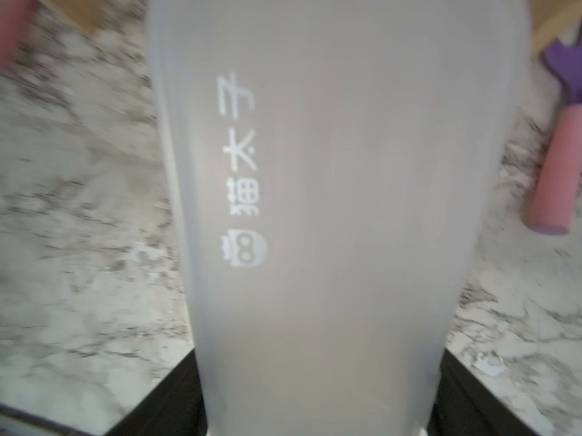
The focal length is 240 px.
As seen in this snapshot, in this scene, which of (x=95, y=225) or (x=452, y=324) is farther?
(x=95, y=225)

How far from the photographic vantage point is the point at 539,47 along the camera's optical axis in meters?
0.131

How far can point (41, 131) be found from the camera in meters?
0.283

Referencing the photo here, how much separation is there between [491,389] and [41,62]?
1.773 ft

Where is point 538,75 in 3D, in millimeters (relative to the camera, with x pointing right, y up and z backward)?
(224, 120, -202)

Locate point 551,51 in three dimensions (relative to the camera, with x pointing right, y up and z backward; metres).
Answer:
(0.229, 0.137, -0.195)

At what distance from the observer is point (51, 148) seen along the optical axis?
11.02 inches

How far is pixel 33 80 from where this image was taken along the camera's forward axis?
0.943 feet

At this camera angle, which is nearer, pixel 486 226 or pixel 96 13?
pixel 486 226

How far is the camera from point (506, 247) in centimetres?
20.0

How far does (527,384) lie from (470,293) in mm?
87

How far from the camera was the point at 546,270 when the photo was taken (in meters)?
0.195

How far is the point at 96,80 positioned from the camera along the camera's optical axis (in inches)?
10.83

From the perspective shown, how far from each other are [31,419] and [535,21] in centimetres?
51.3

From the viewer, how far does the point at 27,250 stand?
0.279 meters

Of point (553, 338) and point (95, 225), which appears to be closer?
point (553, 338)

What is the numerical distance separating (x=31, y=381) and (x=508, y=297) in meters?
0.467
